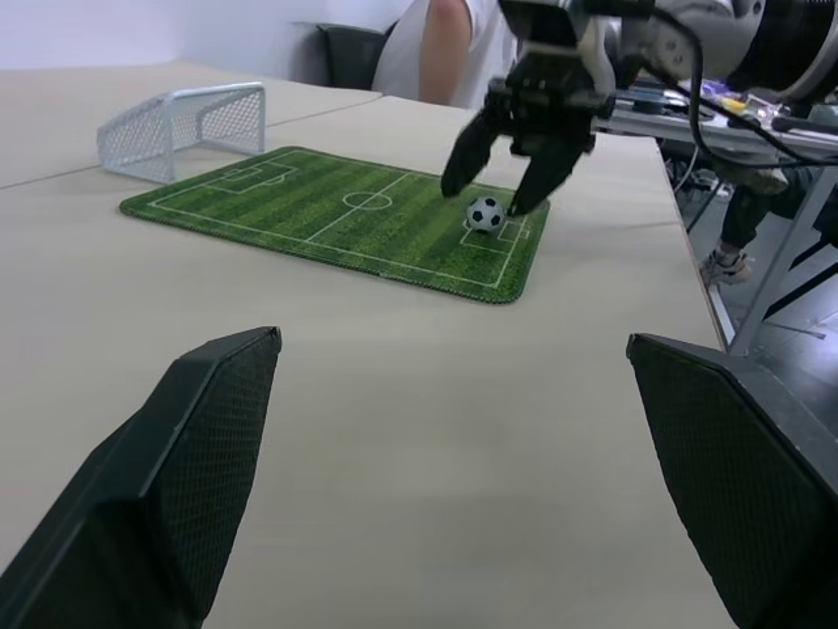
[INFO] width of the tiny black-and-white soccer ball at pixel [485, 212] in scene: 2.1 centimetres
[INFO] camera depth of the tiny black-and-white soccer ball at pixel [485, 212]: 30.8 centimetres
